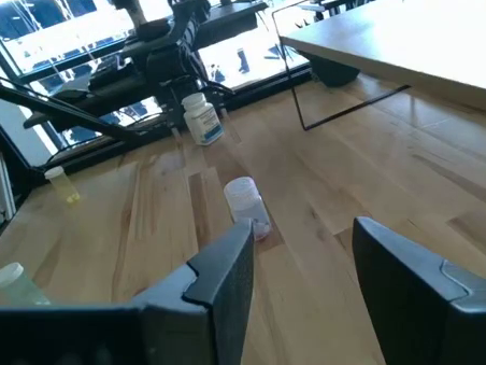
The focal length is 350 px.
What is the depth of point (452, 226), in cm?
30.6
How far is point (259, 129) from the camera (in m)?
0.605
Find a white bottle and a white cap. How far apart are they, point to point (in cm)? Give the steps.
White bottle: at (200, 116), depth ≈ 59.9 cm
White cap: at (6, 275), depth ≈ 32.9 cm
Gap across the image ≈ 23.0 cm
Depth gap = 59.9 − 32.9 = 27.0 cm
Total distance = √(gap across the image² + depth gap²) = √(23.0² + 27.0²) = 35.5 cm
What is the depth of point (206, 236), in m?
0.395
